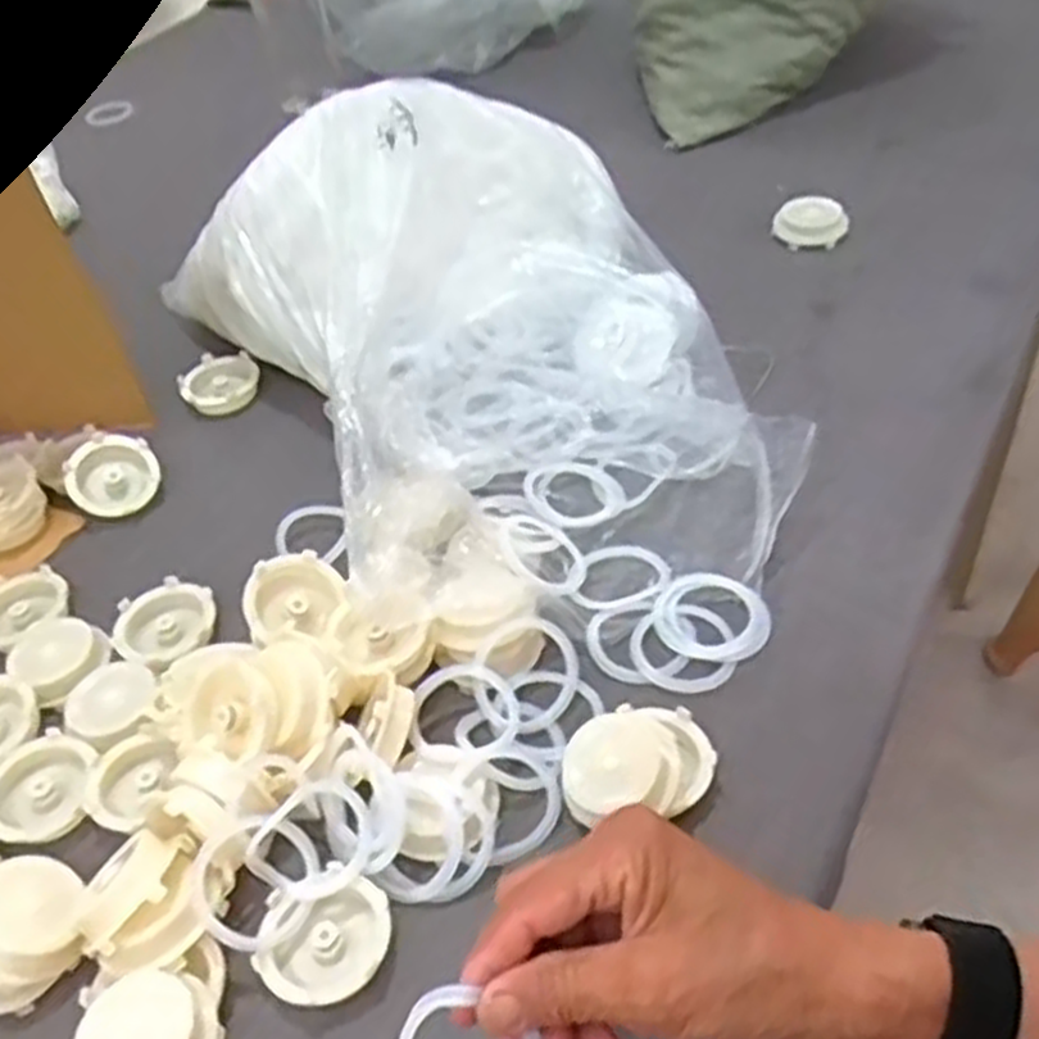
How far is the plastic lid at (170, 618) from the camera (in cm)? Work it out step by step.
Edge pixels: (116, 650), (213, 594)
Physical size: about 6.6 cm
Size in pixels = sqrt((213 - 116)^2 + (650 - 594)^2) = 112 px
Focal length: about 1010 px
Depth = focal length * physical size / size in pixels = 1010 * 6.6 / 112 = 59.5 cm
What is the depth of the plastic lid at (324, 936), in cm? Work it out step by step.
Edge pixels: (252, 955), (385, 955)
Physical size: about 5.9 cm
Size in pixels = 385 - 252 = 133 px
Depth = focal length * physical size / size in pixels = 1010 * 5.9 / 133 = 44.8 cm
